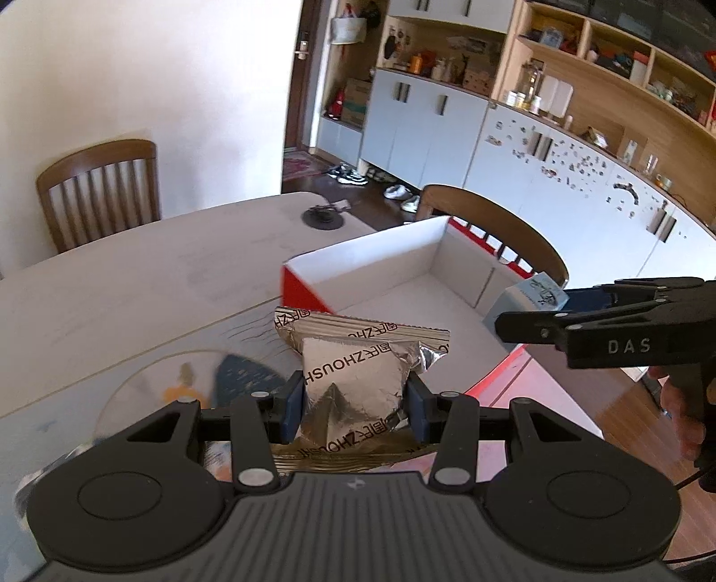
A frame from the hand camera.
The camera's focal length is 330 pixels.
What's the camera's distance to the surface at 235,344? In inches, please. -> Roughly 14.7 inches from the viewpoint.
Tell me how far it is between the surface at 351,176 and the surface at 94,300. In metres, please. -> They're about 2.439 metres apart.
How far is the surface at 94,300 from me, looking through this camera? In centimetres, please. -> About 37.1 centimetres.
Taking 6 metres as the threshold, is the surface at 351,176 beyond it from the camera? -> No.
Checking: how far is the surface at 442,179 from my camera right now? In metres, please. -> 2.105 metres, roughly.
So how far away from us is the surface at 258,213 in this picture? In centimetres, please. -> It's roughly 59.9 centimetres from the lens.
